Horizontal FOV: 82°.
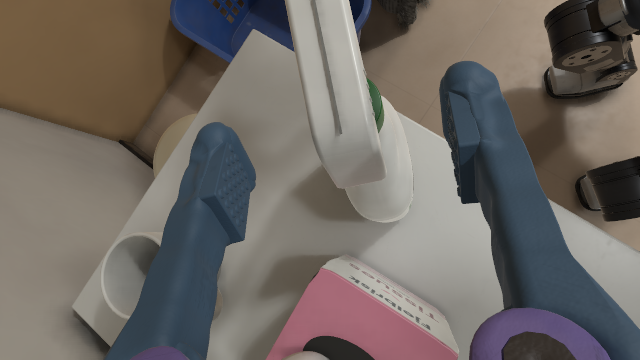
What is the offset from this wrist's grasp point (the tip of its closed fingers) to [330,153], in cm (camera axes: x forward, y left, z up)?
(0.6, 0.3, -0.8)

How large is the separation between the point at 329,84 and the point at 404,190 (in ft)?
0.50

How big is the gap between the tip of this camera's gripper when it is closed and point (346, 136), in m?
0.004

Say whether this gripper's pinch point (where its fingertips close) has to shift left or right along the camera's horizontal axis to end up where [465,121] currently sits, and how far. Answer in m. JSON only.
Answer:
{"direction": "right", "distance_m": 0.032}

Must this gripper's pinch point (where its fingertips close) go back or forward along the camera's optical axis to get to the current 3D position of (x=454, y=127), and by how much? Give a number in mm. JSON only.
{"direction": "back", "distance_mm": 36}

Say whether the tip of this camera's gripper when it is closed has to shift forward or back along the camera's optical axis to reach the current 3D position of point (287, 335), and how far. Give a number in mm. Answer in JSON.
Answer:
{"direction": "forward", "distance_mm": 138}

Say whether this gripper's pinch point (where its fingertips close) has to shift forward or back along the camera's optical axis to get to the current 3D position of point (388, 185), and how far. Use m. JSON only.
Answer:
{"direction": "forward", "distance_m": 0.117}

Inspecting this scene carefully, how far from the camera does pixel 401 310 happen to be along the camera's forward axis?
27.0 centimetres

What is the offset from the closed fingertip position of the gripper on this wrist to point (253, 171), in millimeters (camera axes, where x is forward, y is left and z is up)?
(9, 32, -15)

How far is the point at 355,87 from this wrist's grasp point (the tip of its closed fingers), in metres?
0.02

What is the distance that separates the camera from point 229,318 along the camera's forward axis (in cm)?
41.5

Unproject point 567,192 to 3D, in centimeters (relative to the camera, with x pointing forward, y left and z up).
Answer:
(106.2, -71.2, -3.6)

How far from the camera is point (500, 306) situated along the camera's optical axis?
353 mm

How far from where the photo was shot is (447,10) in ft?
3.97

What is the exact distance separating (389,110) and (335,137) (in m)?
0.15

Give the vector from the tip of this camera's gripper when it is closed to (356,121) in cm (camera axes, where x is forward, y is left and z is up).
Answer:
(0.0, -0.7, 0.3)

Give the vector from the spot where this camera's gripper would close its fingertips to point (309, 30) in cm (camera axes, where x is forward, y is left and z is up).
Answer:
(0.6, 1.1, 3.9)

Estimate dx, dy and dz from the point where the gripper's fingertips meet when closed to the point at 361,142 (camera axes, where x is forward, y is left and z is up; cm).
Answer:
(0.2, -0.9, -0.4)

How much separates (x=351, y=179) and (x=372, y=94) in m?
0.04

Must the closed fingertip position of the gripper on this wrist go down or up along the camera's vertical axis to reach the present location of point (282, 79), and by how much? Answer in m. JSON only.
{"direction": "up", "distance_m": 0.101}
